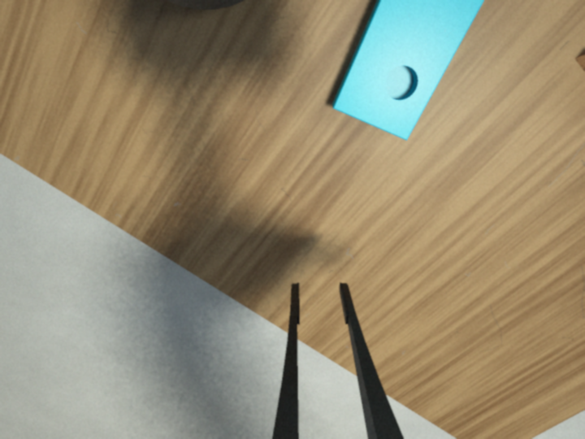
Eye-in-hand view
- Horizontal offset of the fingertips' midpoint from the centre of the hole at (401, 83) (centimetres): 8.7 centimetres
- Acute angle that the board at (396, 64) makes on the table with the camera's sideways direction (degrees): 68 deg
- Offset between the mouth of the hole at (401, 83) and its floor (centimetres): 0.8 centimetres
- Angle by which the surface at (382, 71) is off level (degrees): 0 deg
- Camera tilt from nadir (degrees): 25 deg
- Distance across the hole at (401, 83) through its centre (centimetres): 1.4 centimetres
